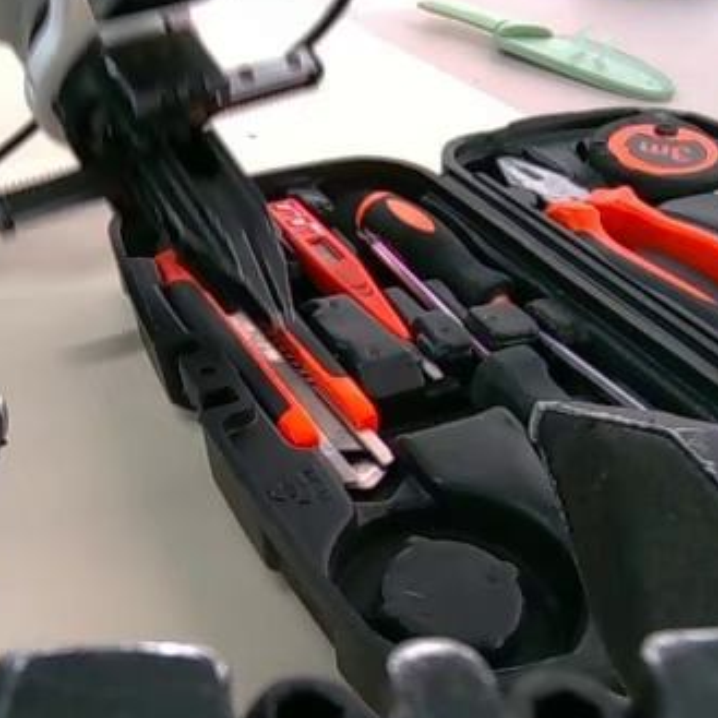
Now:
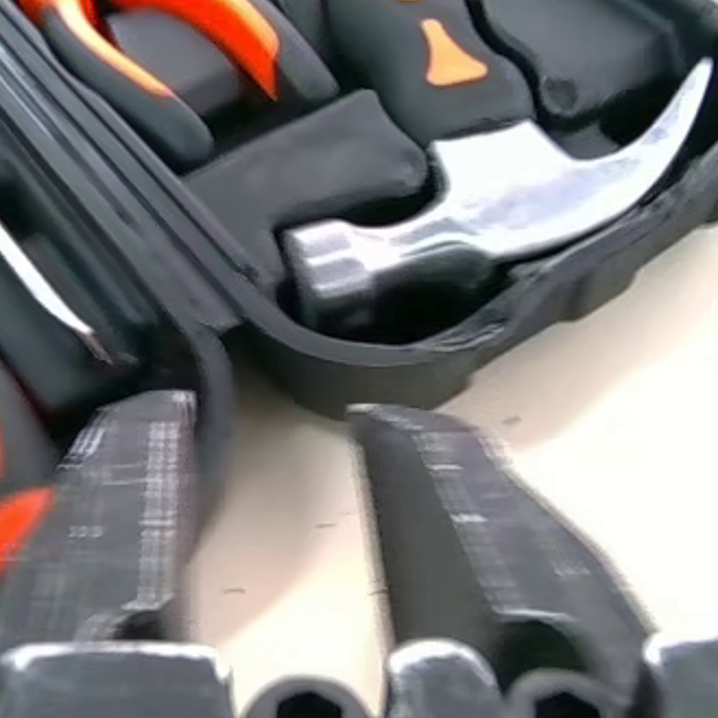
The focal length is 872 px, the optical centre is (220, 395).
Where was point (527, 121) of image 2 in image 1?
out of view
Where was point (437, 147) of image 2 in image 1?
out of view
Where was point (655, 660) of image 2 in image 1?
on the gripper
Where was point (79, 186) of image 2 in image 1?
[674, 352]
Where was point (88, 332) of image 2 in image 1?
hidden
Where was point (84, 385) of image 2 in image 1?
hidden
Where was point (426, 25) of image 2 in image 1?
out of view
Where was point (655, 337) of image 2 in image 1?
out of view
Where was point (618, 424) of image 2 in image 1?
out of view
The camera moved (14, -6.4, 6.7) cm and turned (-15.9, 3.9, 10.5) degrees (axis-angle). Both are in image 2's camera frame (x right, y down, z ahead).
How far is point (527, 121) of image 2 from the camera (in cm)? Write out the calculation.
Same point in image 1: out of view, so can't triangulate
Estimated depth: about 19.0 cm
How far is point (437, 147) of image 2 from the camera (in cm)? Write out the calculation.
Same point in image 1: out of view, so can't triangulate
Estimated depth: about 18.8 cm
